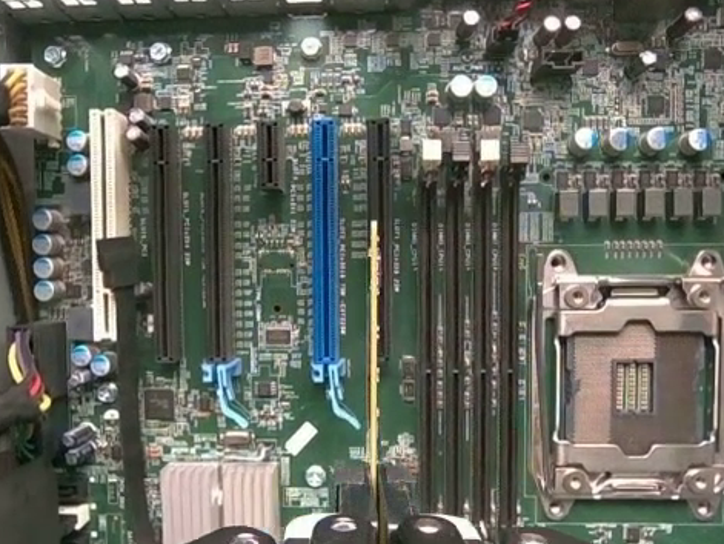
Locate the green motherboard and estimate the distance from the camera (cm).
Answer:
[271,297], 23.4 cm

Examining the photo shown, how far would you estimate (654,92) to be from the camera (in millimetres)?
231

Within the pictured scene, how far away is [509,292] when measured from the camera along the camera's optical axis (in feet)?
0.755

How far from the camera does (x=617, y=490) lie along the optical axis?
22.7 centimetres

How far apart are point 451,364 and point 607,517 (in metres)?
0.086

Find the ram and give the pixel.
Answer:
[374, 372]

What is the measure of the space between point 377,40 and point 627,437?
178 millimetres

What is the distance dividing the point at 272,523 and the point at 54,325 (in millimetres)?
113

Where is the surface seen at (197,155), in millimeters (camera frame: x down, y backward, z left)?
(-45, -234, 64)

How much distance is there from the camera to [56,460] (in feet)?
0.756

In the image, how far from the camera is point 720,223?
0.231 meters

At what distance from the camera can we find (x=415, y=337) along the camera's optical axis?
0.764 feet

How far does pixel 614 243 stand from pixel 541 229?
0.028 metres

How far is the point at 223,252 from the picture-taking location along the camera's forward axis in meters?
0.225

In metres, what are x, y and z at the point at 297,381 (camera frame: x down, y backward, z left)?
(0.043, -0.234, 0.025)

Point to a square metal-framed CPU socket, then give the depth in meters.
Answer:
(634,381), 0.230 meters

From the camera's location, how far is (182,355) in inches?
9.23
